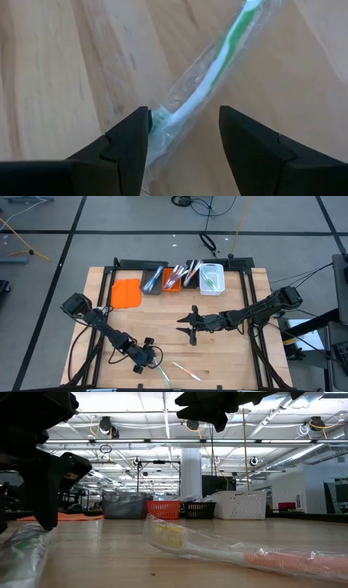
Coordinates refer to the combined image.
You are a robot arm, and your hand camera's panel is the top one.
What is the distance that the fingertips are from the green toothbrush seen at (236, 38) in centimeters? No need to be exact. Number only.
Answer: 6
